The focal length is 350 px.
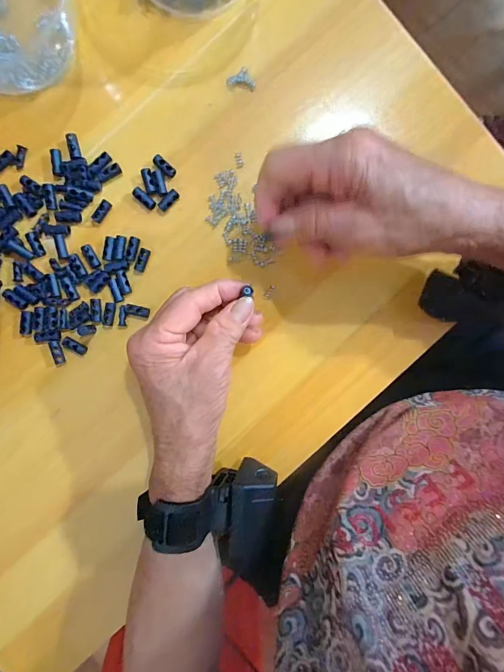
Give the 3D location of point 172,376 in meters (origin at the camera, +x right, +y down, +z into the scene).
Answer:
(-0.050, 0.025, 0.221)

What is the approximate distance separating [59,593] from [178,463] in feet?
0.605

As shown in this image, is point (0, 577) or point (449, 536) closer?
point (449, 536)

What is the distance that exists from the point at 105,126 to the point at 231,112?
0.097 meters

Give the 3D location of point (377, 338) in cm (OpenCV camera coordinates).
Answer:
(10.5, 0.2, 29.3)

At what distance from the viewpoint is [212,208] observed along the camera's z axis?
27.8cm

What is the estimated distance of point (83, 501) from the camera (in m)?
0.298

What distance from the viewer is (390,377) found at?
0.292m

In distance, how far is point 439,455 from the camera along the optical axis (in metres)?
0.256

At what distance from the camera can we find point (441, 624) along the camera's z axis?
183 millimetres

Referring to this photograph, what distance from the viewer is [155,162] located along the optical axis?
0.887ft

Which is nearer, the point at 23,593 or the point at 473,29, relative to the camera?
the point at 23,593

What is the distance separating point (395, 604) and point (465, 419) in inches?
5.29

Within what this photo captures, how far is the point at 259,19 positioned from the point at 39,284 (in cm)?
26.8

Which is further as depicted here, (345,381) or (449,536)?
(345,381)

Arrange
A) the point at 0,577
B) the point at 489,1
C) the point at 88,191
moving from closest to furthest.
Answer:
the point at 88,191 < the point at 0,577 < the point at 489,1

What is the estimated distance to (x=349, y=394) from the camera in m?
0.294

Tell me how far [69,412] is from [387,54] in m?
0.389

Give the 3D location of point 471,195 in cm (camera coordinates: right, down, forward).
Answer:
(11.4, -7.3, 18.4)

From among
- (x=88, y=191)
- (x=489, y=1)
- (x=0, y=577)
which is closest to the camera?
(x=88, y=191)

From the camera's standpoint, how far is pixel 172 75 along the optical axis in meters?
0.272

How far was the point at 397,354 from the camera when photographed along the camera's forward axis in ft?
0.960

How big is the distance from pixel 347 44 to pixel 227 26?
0.095 metres
